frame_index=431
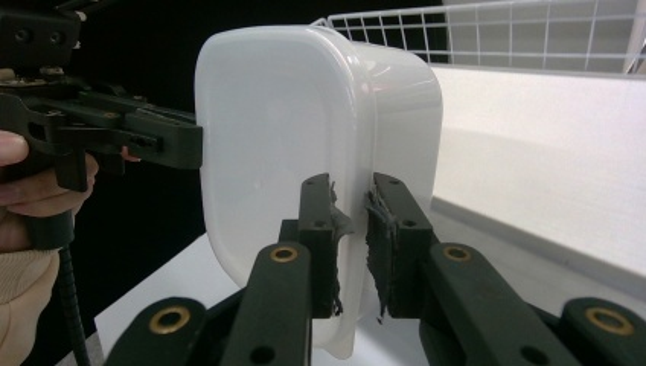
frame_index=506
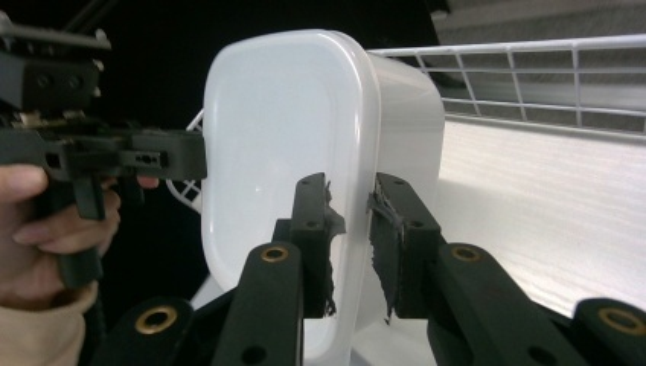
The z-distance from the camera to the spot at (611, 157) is 165 millimetres.
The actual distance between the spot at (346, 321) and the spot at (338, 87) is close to 77 millimetres.
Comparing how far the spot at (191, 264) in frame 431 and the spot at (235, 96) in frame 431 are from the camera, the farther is the spot at (191, 264) in frame 431.
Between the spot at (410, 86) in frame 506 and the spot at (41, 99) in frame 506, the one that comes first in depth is the spot at (410, 86) in frame 506.
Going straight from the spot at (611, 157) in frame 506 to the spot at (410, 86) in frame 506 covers 112 millimetres.
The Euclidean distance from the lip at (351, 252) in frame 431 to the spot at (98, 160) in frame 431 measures 195 millimetres.
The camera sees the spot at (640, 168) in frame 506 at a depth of 157 millimetres.
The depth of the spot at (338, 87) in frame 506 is 105 millimetres.
